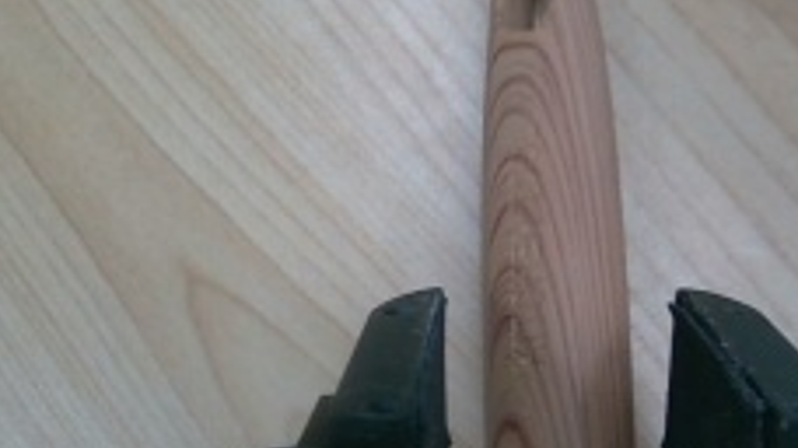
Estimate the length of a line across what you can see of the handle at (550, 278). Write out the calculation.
Actual size ≈ 2.2 cm
Edges: (483, 281), (623, 276)
Size in pixels = sqrt((623 - 483)^2 + (281 - 276)^2) = 140 px
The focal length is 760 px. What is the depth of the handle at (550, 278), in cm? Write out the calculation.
Distance from the camera = focal length * actual size / size in pixels = 760 * 2.2 / 140 = 11.9 cm
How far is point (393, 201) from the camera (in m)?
0.136
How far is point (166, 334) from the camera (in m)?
0.132
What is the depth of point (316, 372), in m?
0.130
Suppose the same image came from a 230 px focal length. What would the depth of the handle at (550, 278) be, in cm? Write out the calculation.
Distance from the camera = focal length * actual size / size in pixels = 230 * 2.2 / 140 = 3.6 cm
